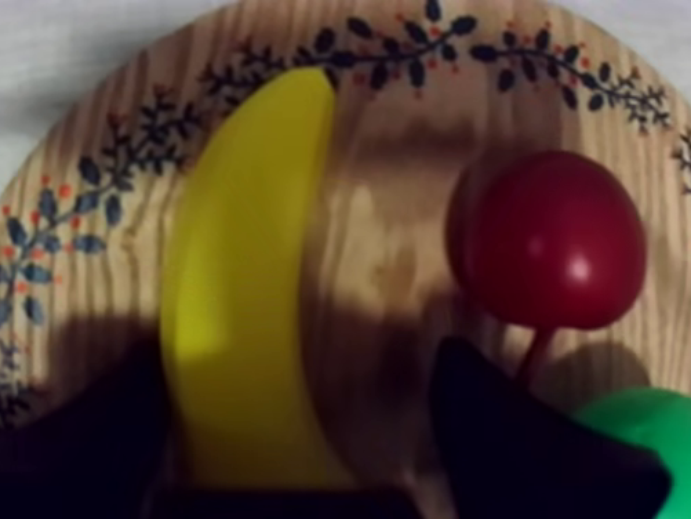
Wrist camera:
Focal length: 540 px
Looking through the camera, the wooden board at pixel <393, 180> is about 5.5 inches away.
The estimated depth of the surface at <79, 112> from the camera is 4.5 inches.
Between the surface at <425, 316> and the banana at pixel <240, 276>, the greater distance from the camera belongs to the surface at <425, 316>.
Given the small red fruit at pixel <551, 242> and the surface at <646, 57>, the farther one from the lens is the surface at <646, 57>.
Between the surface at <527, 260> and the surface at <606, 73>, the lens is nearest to the surface at <527, 260>.
